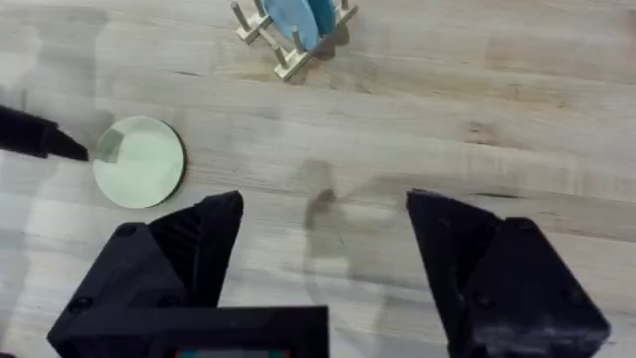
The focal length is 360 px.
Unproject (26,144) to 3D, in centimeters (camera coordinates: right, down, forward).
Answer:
(-27.8, -2.7, 34.1)

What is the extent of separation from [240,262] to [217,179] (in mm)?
105

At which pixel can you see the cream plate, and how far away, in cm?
(139,162), 45.6 cm

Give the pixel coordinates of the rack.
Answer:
(294, 62)

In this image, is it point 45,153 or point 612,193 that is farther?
point 612,193

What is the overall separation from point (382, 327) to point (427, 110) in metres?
0.262

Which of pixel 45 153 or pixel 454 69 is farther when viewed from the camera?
pixel 454 69

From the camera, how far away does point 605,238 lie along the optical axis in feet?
1.361

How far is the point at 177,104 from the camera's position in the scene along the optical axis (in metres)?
0.458

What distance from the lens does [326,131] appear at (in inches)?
17.47

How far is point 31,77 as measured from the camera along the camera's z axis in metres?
0.474

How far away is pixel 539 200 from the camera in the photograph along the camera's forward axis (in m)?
0.422

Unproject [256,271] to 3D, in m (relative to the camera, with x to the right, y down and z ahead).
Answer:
(-0.079, 0.118, 0.438)

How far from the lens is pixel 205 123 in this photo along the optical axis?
0.454 metres

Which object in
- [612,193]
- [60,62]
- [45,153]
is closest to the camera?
[45,153]

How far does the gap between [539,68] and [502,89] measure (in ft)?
0.167

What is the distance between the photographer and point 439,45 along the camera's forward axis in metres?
0.442

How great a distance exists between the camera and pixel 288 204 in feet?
1.446

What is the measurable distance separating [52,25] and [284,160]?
359 millimetres
